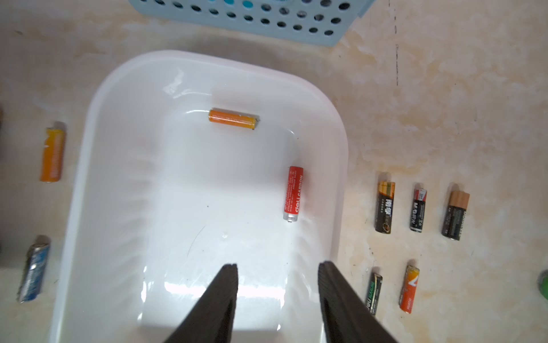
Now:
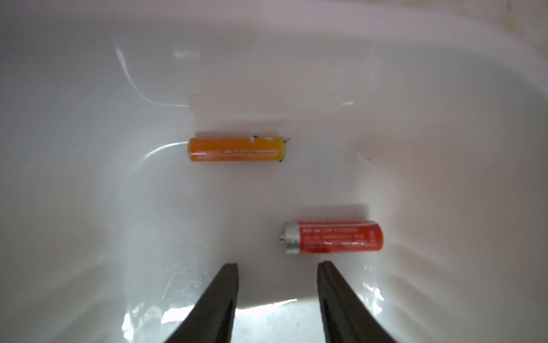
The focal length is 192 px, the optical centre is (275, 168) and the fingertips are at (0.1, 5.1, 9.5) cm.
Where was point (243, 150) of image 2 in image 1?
[235, 119]
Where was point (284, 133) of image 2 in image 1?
[257, 115]
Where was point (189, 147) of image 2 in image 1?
[209, 114]
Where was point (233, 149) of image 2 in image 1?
[230, 118]
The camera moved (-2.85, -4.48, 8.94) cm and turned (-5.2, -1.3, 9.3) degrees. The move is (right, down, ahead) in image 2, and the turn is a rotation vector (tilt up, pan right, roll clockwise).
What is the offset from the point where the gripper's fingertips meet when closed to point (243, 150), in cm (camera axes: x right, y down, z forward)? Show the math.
Match in image 1: (235, 119)
Lens distortion: small, but non-square pixels can throw off triangulation
Depth ≈ 8.7 cm
Right of the camera = (x - centre x) · depth / focal length = (243 - 275) · 8.7 / 192 = -1.4 cm
Down from the camera = (y - centre y) · depth / focal length = (150 - 168) · 8.7 / 192 = -0.8 cm
From the fingertips = (right, down, depth) - fingertips = (-1.4, -0.8, 8.7) - (0.1, 5.1, 9.5) = (-1.5, -5.9, -0.8) cm
Between the fingers? no
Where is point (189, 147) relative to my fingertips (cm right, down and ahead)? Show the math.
Match in image 1: (209, 114)
Lens distortion: small, but non-square pixels can throw off triangulation
Depth ≈ 8.6 cm
Right of the camera = (x - centre x) · depth / focal length = (189 - 275) · 8.6 / 192 = -3.9 cm
Down from the camera = (y - centre y) · depth / focal length = (147 - 168) · 8.6 / 192 = -0.9 cm
From the fingertips = (right, down, depth) - fingertips = (-3.9, -0.9, 8.6) - (0.1, 5.1, 9.5) = (-4.0, -6.0, -0.9) cm
Between the fingers? no
